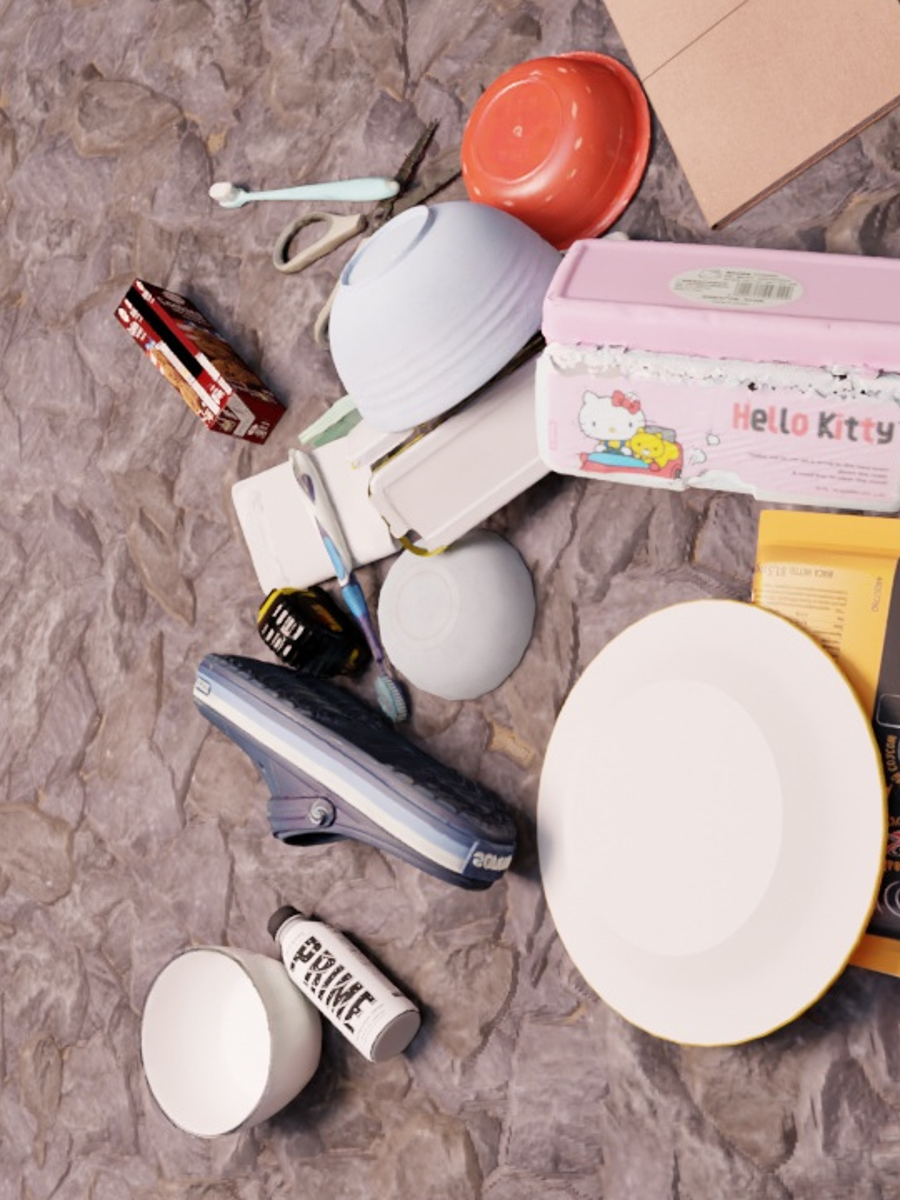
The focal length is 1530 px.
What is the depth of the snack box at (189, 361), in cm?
106.3
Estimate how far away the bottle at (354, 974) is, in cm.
93.2
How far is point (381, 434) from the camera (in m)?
0.94
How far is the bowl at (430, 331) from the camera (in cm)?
87.8
